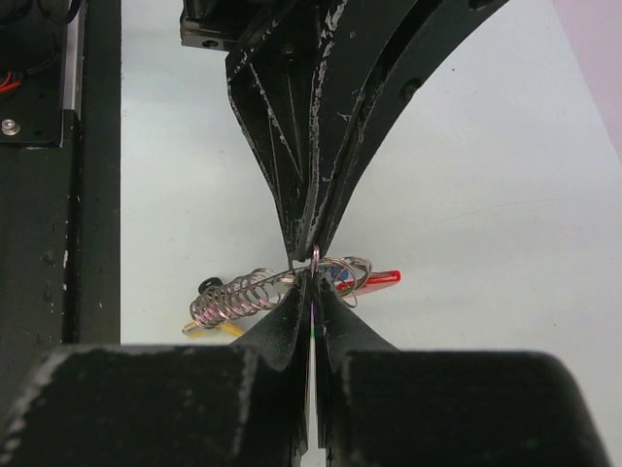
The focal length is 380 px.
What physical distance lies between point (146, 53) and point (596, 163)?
2.094 ft

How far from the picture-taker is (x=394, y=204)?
0.445 meters

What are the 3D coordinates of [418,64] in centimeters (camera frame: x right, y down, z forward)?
(3.4, -5.6, 12.4)

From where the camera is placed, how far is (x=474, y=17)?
116mm

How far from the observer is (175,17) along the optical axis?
0.440 metres

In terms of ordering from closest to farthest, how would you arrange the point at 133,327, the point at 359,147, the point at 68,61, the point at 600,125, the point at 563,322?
the point at 359,147 → the point at 133,327 → the point at 68,61 → the point at 563,322 → the point at 600,125

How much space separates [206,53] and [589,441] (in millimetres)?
489

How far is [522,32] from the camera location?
0.625 meters

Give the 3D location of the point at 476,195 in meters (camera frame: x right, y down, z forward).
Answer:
(0.207, -0.052, 0.485)

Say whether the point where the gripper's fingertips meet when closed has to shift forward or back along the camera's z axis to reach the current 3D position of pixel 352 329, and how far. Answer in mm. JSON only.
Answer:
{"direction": "back", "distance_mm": 60}

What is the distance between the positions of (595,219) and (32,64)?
27.54 inches

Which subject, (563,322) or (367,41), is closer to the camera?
(367,41)

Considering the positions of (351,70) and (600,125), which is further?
(600,125)

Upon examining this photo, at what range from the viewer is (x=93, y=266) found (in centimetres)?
33.0

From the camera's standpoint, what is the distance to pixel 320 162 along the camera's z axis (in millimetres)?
138

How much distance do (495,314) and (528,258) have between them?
0.098 m

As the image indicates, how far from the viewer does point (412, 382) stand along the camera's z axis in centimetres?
3.2

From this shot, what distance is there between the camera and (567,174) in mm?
546

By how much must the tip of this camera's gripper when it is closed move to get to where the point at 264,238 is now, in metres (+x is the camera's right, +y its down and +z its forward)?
(-0.049, -0.014, 0.233)

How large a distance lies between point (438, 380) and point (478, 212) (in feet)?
1.598

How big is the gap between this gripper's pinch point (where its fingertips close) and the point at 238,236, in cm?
23.9

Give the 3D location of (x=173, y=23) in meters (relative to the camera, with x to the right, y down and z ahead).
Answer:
(-0.164, -0.246, 0.436)

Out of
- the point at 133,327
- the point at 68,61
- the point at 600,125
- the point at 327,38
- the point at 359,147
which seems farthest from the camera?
the point at 600,125

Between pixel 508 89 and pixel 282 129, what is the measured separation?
554 mm

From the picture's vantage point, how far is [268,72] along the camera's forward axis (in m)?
0.144

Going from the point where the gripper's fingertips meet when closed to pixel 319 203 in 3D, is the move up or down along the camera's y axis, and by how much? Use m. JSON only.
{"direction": "up", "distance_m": 0.029}

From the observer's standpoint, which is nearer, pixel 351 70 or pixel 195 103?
pixel 351 70
